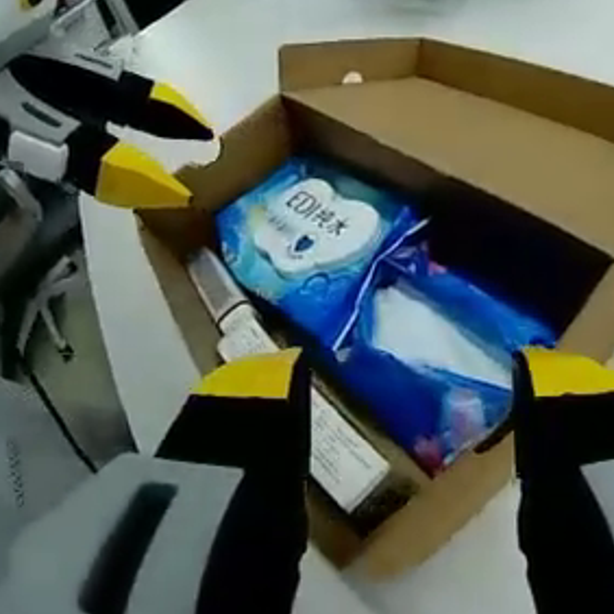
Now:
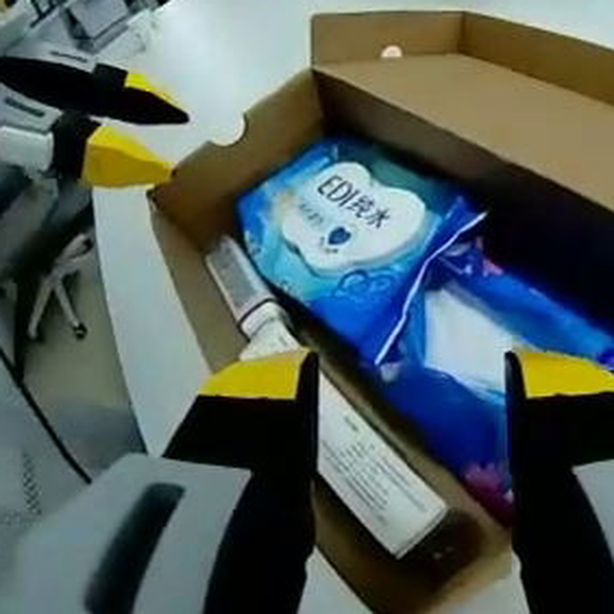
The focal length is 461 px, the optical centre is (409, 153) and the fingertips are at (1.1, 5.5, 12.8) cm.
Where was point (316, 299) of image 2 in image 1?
[283, 298]
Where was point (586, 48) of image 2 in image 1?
[532, 70]
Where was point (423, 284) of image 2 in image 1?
[373, 281]
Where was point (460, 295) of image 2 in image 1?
[406, 290]
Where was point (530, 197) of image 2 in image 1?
[465, 204]
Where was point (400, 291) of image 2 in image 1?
[354, 288]
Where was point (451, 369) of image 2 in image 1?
[396, 351]
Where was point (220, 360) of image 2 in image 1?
[205, 358]
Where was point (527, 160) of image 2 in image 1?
[464, 172]
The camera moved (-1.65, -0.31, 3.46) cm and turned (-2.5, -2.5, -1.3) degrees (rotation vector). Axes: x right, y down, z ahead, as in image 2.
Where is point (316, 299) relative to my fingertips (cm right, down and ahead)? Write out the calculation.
In image 1: (283, 298)
Lens distortion: too large to triangulate
Depth ≈ 22.7 cm
Right of the camera ≈ -4.8 cm
Down from the camera ≈ 7.6 cm
From the fingertips = (right, down, depth) − fingertips = (-4.8, 7.6, 22.7) − (1.1, 5.5, 12.8) = (-5.9, 2.1, 9.9) cm
Between the fingers? no
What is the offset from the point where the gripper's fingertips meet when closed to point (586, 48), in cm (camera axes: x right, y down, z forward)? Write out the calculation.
In image 1: (532, 70)
Lens distortion: too large to triangulate
Depth ≈ 31.0 cm
Right of the camera ≈ 12.9 cm
Down from the camera ≈ -7.6 cm
From the fingertips = (right, down, depth) − fingertips = (12.9, -7.6, 31.0) − (1.1, 5.5, 12.8) = (11.8, -13.1, 18.2) cm
Between the fingers? no
